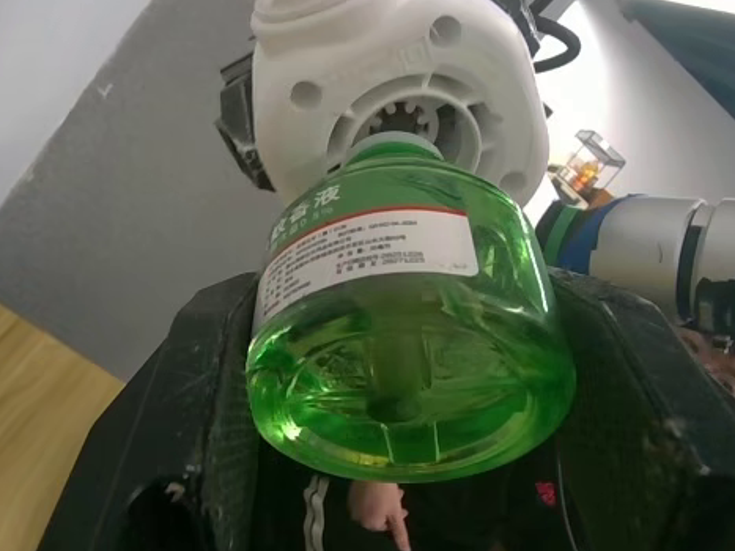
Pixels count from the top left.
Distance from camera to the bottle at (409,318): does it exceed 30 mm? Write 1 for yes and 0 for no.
1
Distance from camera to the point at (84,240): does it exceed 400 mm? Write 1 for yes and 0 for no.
1
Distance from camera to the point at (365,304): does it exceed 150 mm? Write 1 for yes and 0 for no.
0
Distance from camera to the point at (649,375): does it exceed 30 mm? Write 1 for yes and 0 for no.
1
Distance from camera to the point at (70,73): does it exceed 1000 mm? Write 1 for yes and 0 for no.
0
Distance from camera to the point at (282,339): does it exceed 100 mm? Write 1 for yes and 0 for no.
0
